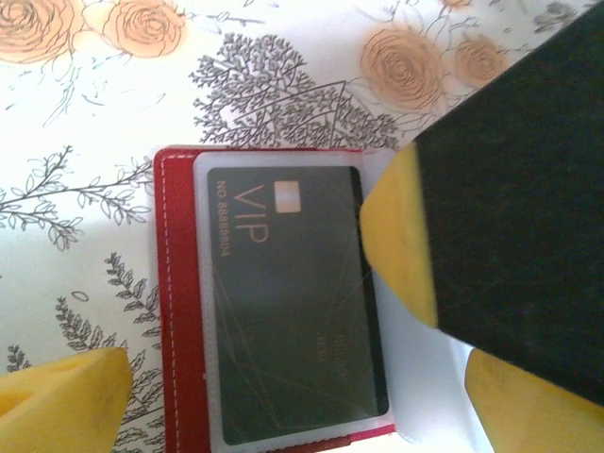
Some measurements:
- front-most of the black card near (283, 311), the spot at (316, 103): black card near (283, 311)
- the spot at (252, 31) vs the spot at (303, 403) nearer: spot at (303, 403)
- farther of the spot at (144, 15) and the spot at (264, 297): spot at (144, 15)
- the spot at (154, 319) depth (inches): 4.7
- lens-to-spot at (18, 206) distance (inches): 4.6
